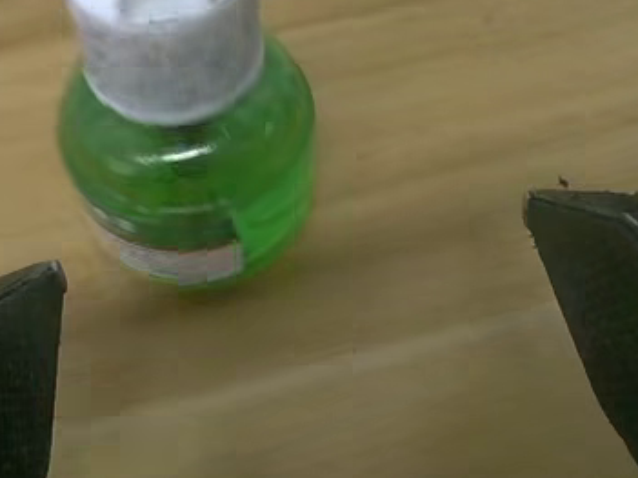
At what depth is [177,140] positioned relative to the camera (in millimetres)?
111

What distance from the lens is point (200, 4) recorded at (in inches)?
3.51

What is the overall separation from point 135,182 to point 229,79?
26mm

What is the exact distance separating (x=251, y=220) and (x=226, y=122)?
0.025 meters

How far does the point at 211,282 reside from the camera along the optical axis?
14.6cm

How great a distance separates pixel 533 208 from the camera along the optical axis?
0.110 m

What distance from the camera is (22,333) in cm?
8.5

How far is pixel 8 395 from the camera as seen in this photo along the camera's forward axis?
0.078 metres

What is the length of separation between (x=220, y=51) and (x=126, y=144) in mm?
25

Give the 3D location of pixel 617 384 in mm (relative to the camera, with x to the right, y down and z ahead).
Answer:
(34, 17, 87)

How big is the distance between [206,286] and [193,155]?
4.2 centimetres

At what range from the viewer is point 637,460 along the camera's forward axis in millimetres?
84

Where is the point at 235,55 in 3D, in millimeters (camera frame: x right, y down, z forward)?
(-12, -26, 101)

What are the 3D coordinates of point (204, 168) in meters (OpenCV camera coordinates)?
(-0.019, -0.012, 0.116)

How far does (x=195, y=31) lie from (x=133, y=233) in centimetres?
4.8

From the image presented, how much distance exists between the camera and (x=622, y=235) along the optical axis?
81mm

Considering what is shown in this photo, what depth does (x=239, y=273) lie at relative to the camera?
14.6 cm

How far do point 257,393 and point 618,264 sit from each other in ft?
0.273
